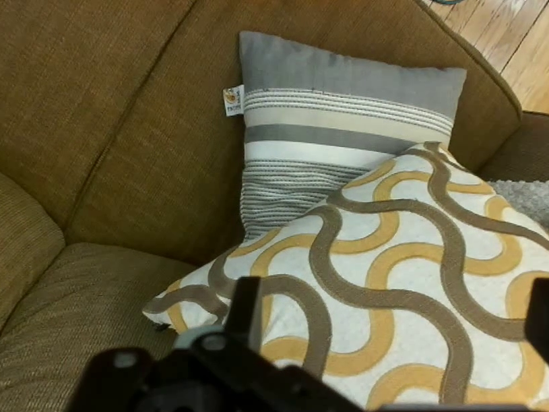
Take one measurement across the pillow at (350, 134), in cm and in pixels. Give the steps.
Physical span ≈ 31.5 cm
Opposite edges: (245, 135), (450, 134)
Span in the image = √((450 - 245)² + (135 - 134)²) = 205 px
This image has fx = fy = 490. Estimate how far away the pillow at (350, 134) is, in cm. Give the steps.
Depth = focal length · physical span / span in the image = 490 · 31.5 / 205 = 75.3 cm
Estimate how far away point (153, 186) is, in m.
0.773
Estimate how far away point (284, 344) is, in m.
0.468
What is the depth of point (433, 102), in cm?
74.2
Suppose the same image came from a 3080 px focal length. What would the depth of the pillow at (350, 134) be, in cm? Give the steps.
Depth = focal length · physical span / span in the image = 3080 · 31.5 / 205 = 473.3 cm
